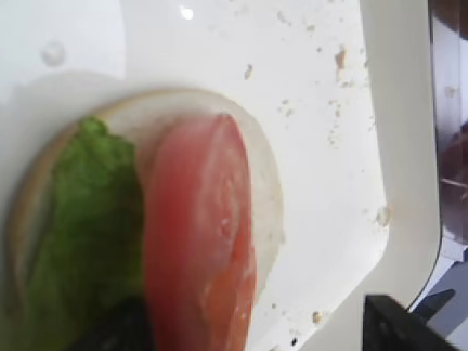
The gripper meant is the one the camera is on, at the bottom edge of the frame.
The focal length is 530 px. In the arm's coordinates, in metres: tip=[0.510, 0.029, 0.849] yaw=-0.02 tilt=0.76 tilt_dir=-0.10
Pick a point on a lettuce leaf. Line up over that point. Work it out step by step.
Lettuce leaf: at (86, 236)
Going straight down, the gripper lands at: (153, 265)
Offset right in the picture ≈ -0.019 m
Offset up in the picture ≈ 0.016 m
Picture right, in the arm's axes = (cos(yaw), sin(yaw)) = (cos(-0.02), sin(-0.02)) = (1.000, -0.020)
Picture up, in the arm's axes = (-sin(yaw), cos(yaw)) = (0.020, 1.000)
Move = offset right × picture right + offset up × picture up = -0.019 × (1.000, -0.020) + 0.016 × (0.020, 1.000) = (-0.019, 0.016) m
Goal = tip + move = (0.510, 0.029) + (-0.019, 0.016) = (0.491, 0.045) m
Length of the move = √((-0.019)² + 0.016²) = 0.025 m
Lined up before the move (within 0.02 m)? 0.025 ≥ 0.02, so no
